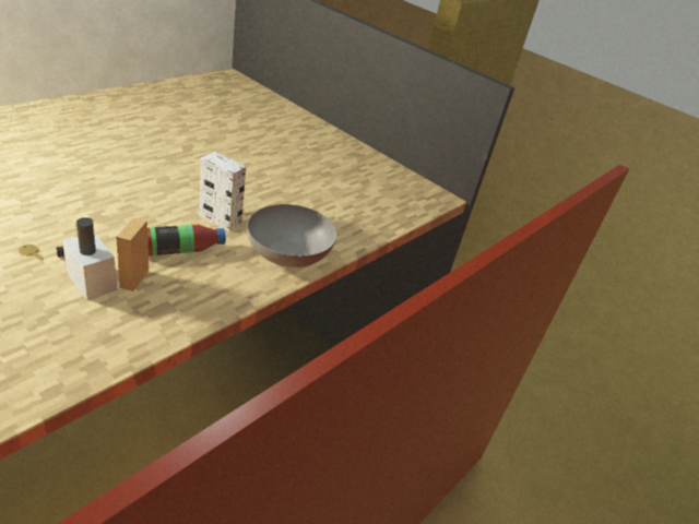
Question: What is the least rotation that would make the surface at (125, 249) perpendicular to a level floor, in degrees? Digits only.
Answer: 0

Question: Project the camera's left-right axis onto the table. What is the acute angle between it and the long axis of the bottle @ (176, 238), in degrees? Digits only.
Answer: 21

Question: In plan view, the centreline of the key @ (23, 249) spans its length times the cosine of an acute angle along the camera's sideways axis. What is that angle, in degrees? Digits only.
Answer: 33

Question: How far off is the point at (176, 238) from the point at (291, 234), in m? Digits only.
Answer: 0.221

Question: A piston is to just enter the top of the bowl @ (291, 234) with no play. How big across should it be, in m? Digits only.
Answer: 0.160

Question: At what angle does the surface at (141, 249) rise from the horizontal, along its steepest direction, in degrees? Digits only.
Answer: 90

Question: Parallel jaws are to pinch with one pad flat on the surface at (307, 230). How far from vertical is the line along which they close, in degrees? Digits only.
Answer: 45

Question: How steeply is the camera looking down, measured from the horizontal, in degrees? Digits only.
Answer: 36

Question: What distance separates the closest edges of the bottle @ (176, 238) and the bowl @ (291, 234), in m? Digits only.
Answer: 0.039

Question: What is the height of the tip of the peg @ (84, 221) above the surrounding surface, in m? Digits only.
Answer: 0.055

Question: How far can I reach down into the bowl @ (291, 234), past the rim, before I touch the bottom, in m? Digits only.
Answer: 0.056

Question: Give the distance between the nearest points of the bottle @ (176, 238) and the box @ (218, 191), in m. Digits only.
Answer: 0.037

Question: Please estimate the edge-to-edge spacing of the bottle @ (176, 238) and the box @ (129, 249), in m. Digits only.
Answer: 0.019

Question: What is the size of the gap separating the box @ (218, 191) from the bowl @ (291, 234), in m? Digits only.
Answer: 0.045

